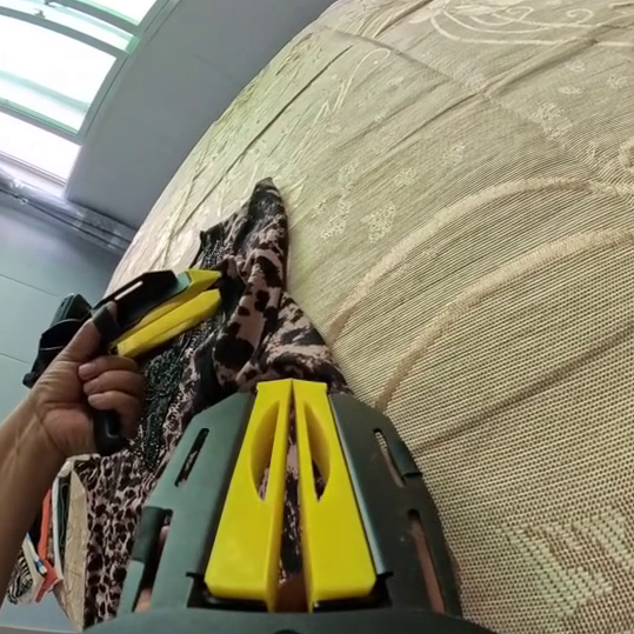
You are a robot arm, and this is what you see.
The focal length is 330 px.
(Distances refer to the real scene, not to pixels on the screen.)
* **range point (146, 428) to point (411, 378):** 40.9 cm.
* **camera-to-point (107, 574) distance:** 32.2 cm.
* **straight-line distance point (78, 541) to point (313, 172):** 91.5 cm.
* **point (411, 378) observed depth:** 17.0 cm.
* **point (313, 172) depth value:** 37.6 cm.
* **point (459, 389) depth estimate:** 14.8 cm.
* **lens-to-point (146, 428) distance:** 41.7 cm.
